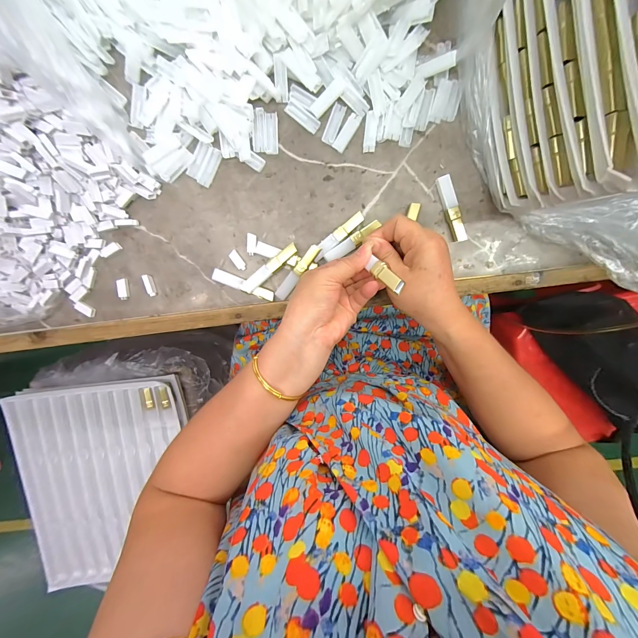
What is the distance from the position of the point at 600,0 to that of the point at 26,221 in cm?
52.4

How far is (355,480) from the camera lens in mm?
199

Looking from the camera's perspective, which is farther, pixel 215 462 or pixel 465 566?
pixel 215 462

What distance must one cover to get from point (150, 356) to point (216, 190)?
1.261 ft

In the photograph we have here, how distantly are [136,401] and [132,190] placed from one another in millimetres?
398

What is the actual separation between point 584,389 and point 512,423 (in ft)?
1.207

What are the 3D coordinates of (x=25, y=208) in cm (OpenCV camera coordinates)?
(-30.8, -11.7, 29.9)

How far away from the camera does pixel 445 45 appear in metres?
0.303

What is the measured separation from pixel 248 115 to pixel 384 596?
0.398 m

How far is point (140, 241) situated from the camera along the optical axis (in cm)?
33.9

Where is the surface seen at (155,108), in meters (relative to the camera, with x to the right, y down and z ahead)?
(-0.180, -0.232, 0.313)

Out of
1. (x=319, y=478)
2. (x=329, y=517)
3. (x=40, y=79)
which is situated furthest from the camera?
(x=40, y=79)

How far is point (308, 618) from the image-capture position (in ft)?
0.457

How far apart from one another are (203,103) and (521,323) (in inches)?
23.29

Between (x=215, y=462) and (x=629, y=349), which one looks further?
(x=629, y=349)

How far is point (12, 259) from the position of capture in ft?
1.036

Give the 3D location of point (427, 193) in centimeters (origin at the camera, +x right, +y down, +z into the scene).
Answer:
(12.6, -14.5, 32.9)

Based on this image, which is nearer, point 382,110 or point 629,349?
point 382,110

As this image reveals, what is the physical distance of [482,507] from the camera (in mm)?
174

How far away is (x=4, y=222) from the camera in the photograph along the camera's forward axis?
299 millimetres

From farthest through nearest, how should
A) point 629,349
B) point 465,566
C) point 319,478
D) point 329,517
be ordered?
point 629,349, point 319,478, point 329,517, point 465,566

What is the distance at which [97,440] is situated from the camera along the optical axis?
55.4 centimetres

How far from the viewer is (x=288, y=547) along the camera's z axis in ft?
0.545
